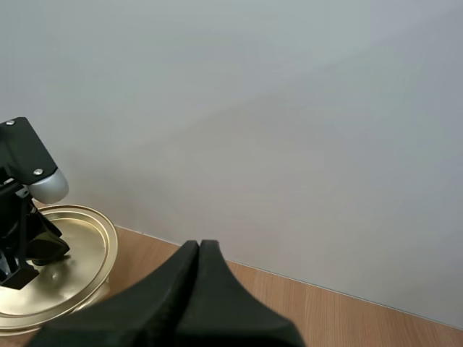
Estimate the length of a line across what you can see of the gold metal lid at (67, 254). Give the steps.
Actual size ≈ 16.1 cm
Opposite edges: (29, 331), (91, 209)
Apparent size = sqrt((91 - 29)^2 + (331 - 209)^2) = 137 px
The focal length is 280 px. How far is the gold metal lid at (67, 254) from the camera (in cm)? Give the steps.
Distance = focal length * actual size / apparent size = 280 * 16.1 / 137 = 32.9 cm
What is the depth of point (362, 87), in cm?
25.9
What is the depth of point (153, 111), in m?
0.334
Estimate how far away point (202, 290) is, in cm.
7.2
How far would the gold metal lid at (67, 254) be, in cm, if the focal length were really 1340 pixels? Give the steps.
Distance = focal length * actual size / apparent size = 1340 * 16.1 / 137 = 157.5 cm
